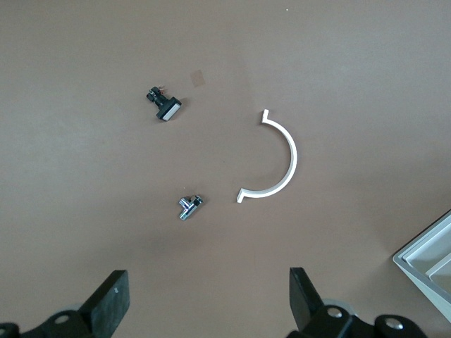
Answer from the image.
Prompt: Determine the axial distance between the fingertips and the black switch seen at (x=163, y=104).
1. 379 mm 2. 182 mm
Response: 1.

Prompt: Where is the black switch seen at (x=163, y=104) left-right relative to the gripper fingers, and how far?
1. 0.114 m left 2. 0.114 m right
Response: 1.

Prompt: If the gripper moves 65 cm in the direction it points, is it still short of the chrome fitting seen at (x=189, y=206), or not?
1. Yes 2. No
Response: 2.

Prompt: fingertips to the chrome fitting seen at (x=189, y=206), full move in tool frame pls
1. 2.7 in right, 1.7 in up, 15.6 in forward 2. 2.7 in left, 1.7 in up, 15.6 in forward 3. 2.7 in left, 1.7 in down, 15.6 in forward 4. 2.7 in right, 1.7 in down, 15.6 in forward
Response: 3.

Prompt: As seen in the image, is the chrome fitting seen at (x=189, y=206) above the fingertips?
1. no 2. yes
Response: 2.

